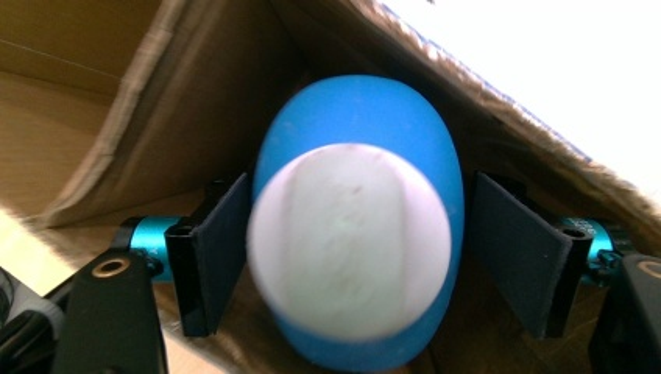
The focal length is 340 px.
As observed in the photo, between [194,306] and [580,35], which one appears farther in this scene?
[580,35]

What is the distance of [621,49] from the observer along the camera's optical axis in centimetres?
22.0

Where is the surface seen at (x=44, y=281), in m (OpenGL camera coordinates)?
(-0.254, -0.083, -0.297)

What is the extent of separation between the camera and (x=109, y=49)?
0.196 m

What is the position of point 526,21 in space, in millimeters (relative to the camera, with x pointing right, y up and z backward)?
(131, 111, -224)

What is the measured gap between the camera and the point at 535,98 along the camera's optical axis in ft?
0.751

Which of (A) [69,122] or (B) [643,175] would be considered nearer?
(A) [69,122]

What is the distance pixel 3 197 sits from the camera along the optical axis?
87 mm

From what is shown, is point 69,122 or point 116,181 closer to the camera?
point 116,181

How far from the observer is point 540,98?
0.229 m

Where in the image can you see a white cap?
(351,242)

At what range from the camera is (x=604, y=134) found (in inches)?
8.91

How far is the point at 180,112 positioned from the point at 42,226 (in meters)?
0.046

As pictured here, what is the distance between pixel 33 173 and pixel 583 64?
296mm

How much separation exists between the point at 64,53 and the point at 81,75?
15 millimetres

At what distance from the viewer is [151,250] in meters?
0.074

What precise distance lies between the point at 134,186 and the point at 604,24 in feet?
0.939

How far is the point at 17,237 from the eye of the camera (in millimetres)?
299
